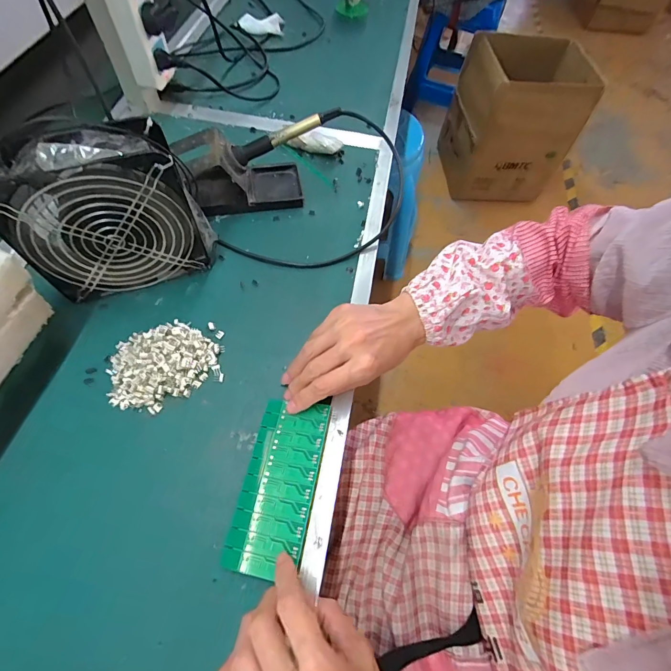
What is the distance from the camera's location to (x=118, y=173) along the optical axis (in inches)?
11.57

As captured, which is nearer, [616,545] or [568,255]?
[616,545]

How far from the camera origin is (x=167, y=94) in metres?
0.568

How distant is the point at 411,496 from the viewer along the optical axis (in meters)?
0.438

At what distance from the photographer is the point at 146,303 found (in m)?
0.394

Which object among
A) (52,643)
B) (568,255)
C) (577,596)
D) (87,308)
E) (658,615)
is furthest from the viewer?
(87,308)

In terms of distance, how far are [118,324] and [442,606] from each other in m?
0.437

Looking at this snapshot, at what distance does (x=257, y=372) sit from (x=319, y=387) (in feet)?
0.286

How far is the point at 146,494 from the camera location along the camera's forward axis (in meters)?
0.310

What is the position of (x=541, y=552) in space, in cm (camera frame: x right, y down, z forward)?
(13.5, 14.2, 23.7)

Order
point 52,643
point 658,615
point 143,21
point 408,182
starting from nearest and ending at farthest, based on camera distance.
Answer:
point 658,615, point 52,643, point 143,21, point 408,182

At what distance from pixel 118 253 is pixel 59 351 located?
4.60 inches

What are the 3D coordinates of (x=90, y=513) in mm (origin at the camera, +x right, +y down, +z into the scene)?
(-202, 146, 299)

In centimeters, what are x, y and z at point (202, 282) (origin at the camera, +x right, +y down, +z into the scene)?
(-15.0, -6.0, 41.0)

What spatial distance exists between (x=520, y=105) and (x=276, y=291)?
55.07 inches

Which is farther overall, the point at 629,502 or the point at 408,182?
the point at 408,182

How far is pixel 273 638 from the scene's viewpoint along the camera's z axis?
0.221 meters

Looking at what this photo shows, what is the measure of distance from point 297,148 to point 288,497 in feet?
1.523

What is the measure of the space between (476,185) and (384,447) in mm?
1466

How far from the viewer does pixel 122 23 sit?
450 mm

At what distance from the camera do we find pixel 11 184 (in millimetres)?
274

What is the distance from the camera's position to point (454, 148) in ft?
5.048

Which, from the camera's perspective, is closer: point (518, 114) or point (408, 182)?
point (408, 182)
